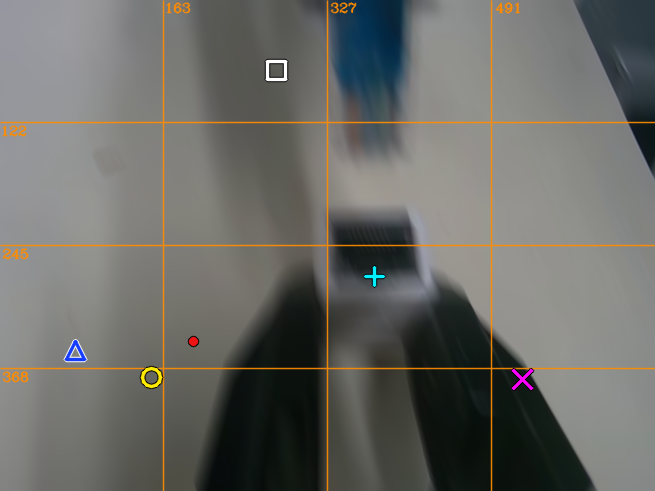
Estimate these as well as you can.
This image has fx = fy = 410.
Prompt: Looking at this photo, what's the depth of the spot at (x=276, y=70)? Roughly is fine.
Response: 5 inches.

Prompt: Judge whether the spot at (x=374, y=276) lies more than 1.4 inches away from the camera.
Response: Yes.

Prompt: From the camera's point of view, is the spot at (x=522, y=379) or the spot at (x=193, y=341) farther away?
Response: The spot at (x=193, y=341).

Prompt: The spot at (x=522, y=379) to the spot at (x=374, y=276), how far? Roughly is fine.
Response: 1 inch.

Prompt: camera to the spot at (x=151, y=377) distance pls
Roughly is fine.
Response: 4 inches.

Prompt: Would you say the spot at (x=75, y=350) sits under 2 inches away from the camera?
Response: No.

